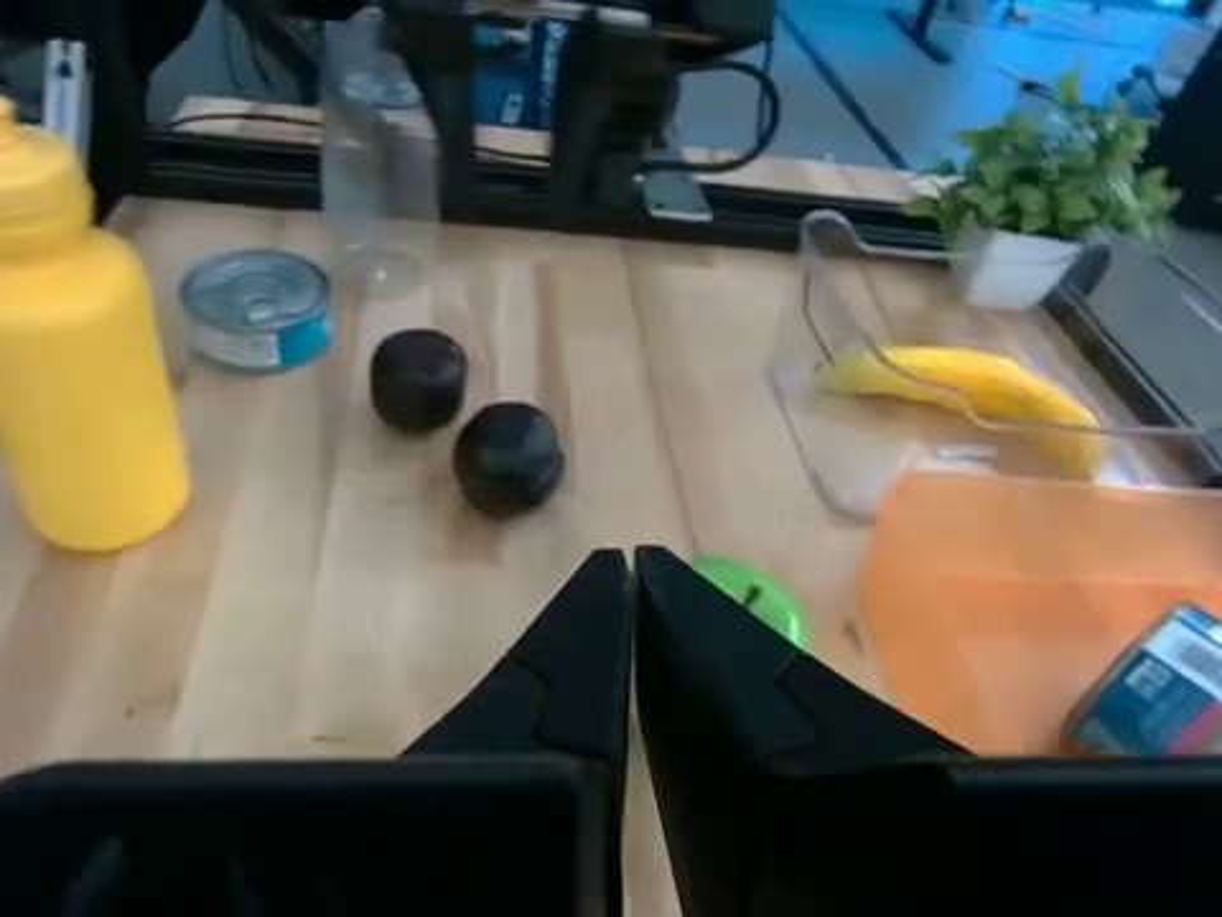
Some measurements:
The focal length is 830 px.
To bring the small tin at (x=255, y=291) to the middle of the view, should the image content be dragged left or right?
right
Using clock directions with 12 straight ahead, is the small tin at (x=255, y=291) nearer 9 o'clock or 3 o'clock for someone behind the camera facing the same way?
9 o'clock
